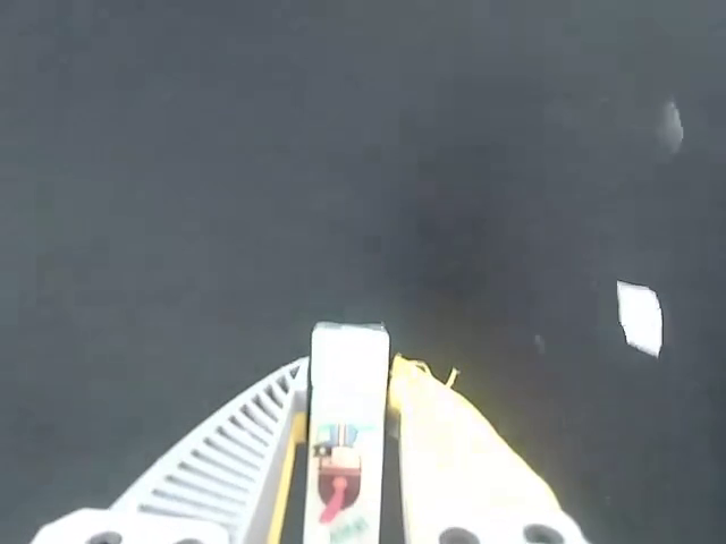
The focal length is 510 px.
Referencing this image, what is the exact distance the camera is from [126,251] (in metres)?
0.25

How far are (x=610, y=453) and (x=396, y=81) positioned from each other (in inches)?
9.07

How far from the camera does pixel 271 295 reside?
0.26 meters

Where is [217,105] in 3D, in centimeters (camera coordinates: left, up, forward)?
(7.0, 8.5, 26.9)

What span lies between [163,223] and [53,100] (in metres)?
0.08

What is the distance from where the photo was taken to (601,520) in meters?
0.26

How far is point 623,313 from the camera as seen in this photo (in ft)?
0.94

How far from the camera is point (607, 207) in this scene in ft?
0.97

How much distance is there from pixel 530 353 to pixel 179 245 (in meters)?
0.19

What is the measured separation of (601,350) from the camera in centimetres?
28.0

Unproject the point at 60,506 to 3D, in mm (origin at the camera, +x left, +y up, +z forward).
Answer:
(127, -104, 225)

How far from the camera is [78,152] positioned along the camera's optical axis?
10.01 inches

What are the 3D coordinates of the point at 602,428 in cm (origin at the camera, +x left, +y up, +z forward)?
(-13.2, -8.5, 27.2)

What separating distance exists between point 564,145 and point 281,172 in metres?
0.16

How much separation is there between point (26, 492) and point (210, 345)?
9.8 cm

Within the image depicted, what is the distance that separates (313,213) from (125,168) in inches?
3.76

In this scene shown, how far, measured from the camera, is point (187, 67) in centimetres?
27.0

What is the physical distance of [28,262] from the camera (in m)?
0.24
